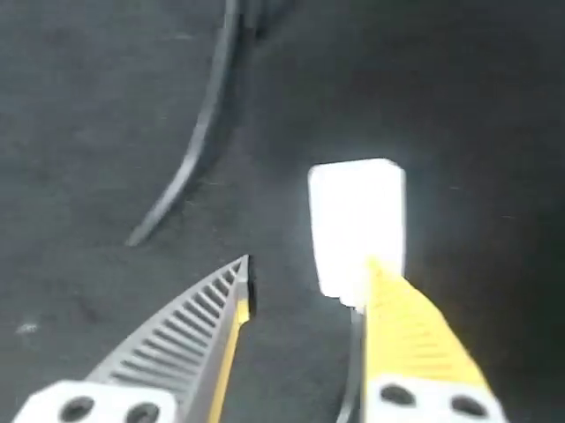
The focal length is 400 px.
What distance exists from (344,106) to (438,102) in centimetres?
3.4

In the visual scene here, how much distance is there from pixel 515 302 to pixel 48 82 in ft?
0.68

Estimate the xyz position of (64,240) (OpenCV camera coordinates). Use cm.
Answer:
(-8.9, 1.4, 17.2)

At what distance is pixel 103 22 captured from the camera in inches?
5.84

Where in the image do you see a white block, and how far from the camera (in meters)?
(357,219), 0.138 meters

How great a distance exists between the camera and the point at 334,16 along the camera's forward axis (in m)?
0.14

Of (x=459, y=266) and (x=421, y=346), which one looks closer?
(x=421, y=346)

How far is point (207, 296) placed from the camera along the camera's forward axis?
10.8 centimetres

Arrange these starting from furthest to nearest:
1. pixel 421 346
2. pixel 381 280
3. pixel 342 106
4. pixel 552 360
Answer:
pixel 552 360 → pixel 342 106 → pixel 381 280 → pixel 421 346

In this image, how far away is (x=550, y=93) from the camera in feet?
0.47

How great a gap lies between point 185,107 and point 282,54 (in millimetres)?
42

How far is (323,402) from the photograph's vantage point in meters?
0.18

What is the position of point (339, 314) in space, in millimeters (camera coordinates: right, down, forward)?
(28, 46, 172)

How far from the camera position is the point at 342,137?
0.15m

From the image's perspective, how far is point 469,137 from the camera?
15.0cm

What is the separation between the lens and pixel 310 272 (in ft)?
0.55

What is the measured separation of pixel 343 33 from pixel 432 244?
8.8 cm

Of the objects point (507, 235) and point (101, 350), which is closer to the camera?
point (507, 235)
